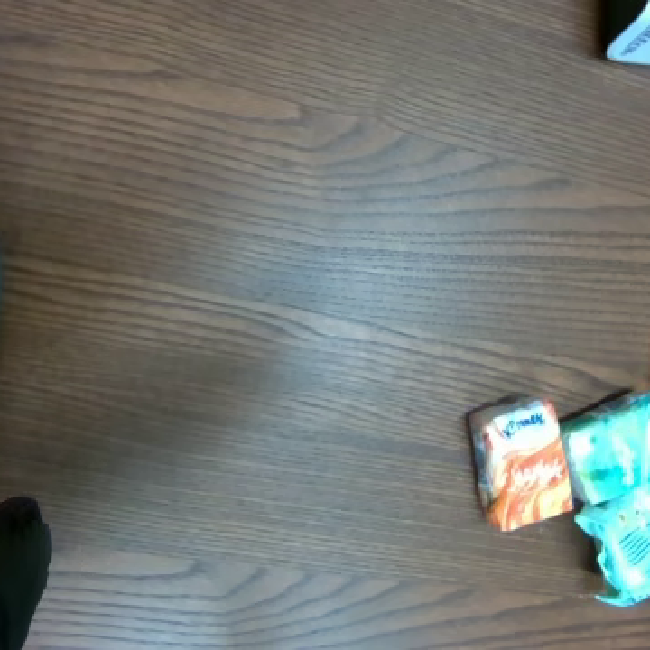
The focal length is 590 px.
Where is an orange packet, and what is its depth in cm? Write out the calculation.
Pixel: (519, 454)
Edges: (508, 402), (531, 523)
Size in pixels = √((531 - 508)² + (523 - 402)²) = 123 px
Actual size ≈ 7.8 cm
Distance = focal length × actual size / size in pixels = 590 × 7.8 / 123 = 37.4 cm
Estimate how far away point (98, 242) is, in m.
0.337
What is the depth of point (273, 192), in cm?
35.7
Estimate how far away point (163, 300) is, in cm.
34.6
